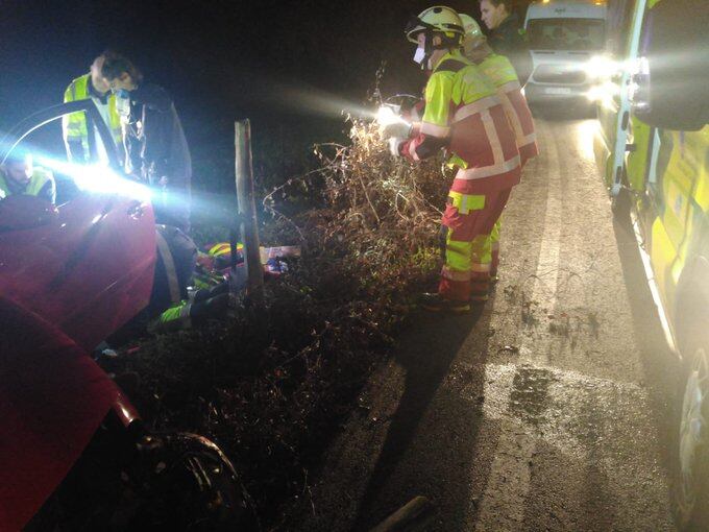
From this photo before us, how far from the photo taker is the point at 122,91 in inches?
185

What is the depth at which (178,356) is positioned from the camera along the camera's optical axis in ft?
12.3

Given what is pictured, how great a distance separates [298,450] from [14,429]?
1637 mm

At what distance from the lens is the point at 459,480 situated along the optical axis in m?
2.85

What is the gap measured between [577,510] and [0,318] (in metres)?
2.44

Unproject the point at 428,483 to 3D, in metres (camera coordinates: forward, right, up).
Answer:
(2.85, 0.35, -1.04)

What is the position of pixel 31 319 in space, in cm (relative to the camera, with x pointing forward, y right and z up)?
(200, -109, -18)

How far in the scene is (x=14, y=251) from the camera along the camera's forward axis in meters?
2.64

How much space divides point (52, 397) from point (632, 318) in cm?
371

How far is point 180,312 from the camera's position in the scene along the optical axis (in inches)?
165

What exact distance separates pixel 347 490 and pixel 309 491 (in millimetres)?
184

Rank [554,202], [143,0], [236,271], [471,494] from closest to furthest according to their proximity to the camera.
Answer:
[471,494] < [236,271] < [554,202] < [143,0]

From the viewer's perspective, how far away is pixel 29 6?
29.3ft

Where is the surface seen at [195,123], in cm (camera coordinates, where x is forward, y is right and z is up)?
(1059, -283, 254)

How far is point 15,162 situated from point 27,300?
2.17 metres

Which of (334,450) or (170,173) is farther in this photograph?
(170,173)

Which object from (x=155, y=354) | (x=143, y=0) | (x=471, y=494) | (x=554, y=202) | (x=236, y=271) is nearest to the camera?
(x=471, y=494)

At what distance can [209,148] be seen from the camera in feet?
32.9

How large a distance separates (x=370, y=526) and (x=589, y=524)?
951 millimetres

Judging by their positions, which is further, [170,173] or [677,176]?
[170,173]

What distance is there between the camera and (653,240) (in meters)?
3.31

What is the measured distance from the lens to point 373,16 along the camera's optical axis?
14.9 meters

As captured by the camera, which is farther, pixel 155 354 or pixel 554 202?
pixel 554 202
